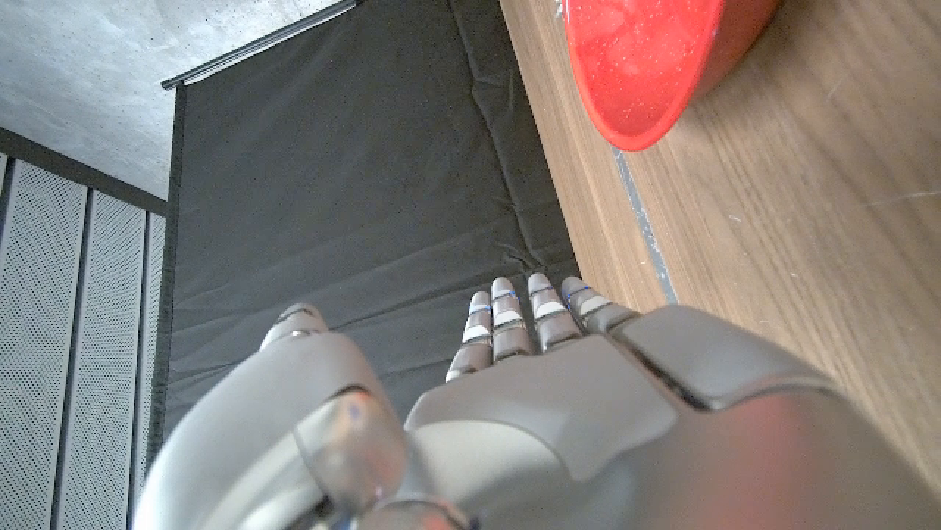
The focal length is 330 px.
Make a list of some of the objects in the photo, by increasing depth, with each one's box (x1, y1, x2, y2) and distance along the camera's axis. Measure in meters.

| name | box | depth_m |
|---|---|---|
| red plastic bowl | [563, 0, 779, 150] | 0.211 |
| black fabric curtain | [156, 0, 578, 434] | 0.703 |

